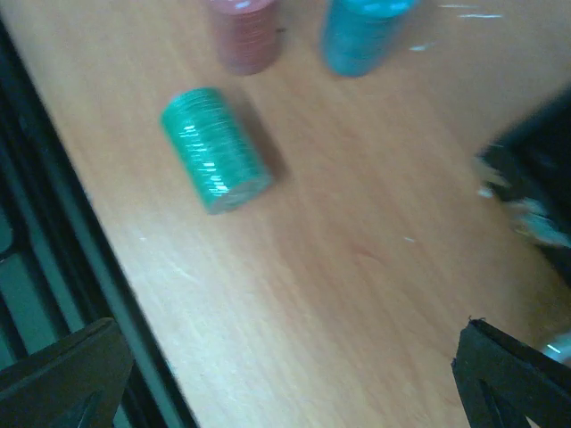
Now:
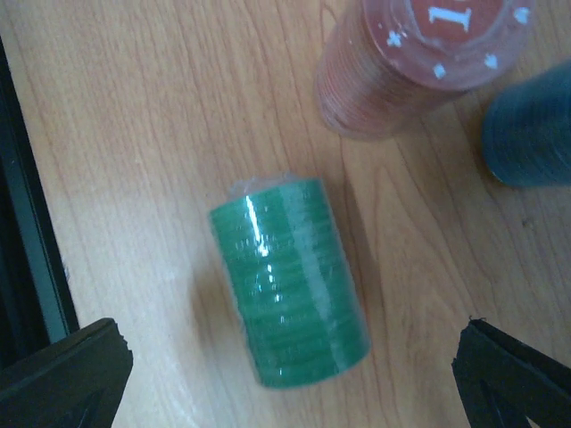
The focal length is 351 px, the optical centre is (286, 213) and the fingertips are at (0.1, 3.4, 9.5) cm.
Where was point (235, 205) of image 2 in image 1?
[170, 107]
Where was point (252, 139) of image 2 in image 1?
[184, 84]
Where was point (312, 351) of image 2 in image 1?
[228, 170]
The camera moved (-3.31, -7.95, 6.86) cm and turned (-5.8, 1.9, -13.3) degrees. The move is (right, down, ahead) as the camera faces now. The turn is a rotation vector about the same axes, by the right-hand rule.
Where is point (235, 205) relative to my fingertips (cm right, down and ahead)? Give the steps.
Match in image 1: (170, 107)
Lens distortion: small
Without the rotation = (170, 107) rotated by (5.8, -1.9, 13.3) degrees = (185, 39)
Parallax in y = 39 − 205 = -166 px
Pixels from centre = 39 − 213 = -174 px
Depth = (focal length × move down − pixels from centre × move ahead) / parallax = (351 × (-7.95) − (-174) × 6.86) / (-166) = (-2790.45 − (-1193.64)) / (-166) = -1596.81 / (-166) = 9.6 cm
Right of the camera = (x − centre x) × depth / focal length = (235 − 286) × 9.6 / 351 = -1.4 cm
Down from the camera = (y − centre y) × depth / focal length = (205 − 213) × 9.6 / 351 = -0.2 cm
Offset = (right, down, depth) − fingertips = (-1.4, -0.2, 9.6) − (0.1, 3.4, 9.5) = (-1.5, -3.6, 0.1) cm
Would closing now pinch that exact spot? no
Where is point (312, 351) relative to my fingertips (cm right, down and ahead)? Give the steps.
Match in image 1: (228, 170)
Lens distortion: small
Without the rotation = (228, 170) rotated by (5.8, -1.9, 13.3) degrees = (231, 119)
Parallax in y = 119 − 351 = -232 px
Pixels from centre = 119 − 213 = -94 px
Depth = (focal length × move down − pixels from centre × move ahead) / parallax = (351 × (-7.95) − (-94) × 6.86) / (-232) = (-2790.45 − (-644.84)) / (-232) = -2145.61 / (-232) = 9.2 cm
Right of the camera = (x − centre x) × depth / focal length = (312 − 286) × 9.2 / 351 = 0.7 cm
Down from the camera = (y − centre y) × depth / focal length = (351 − 213) × 9.2 / 351 = 3.6 cm
Offset = (right, down, depth) − fingertips = (0.7, 3.6, 9.2) − (0.1, 3.4, 9.5) = (0.6, 0.2, -0.3) cm
Would closing now pinch that exact spot? yes
